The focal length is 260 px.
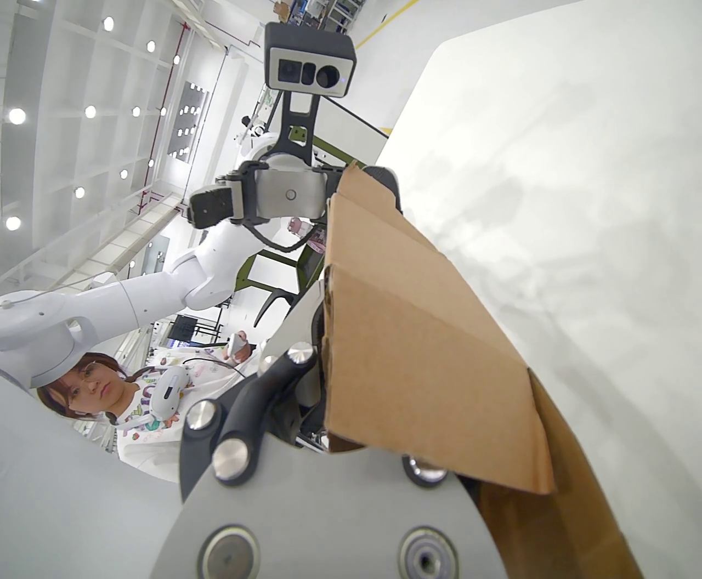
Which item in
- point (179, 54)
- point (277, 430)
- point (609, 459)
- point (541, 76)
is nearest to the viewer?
point (277, 430)

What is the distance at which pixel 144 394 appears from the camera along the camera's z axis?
0.738m

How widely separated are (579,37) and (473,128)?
13.6cm

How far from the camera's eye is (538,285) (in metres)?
0.222

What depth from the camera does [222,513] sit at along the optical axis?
0.049 m

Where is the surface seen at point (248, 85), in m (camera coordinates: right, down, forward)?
(-2.061, -4.012, 5.363)

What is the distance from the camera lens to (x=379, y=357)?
0.205 ft

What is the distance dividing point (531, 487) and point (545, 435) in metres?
0.018

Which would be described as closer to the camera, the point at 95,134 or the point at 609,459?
the point at 609,459

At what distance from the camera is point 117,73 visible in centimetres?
401.1

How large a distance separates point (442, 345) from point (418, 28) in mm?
2736

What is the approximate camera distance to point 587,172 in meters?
0.207

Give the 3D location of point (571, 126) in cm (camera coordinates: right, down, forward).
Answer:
(21.3, -13.9, 22.7)

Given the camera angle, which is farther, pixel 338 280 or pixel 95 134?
pixel 95 134

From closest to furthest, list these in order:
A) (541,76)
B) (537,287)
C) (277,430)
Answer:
(277,430), (537,287), (541,76)

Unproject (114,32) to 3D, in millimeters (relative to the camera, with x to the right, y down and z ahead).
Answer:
(-3581, -3762, 3560)

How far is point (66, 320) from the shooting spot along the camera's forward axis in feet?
1.197

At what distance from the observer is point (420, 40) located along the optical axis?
184.0cm

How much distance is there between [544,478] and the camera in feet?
0.215

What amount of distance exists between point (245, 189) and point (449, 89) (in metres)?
0.404

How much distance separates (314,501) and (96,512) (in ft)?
1.291

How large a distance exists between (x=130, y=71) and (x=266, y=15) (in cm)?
263.2

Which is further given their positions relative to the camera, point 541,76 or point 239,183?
point 541,76
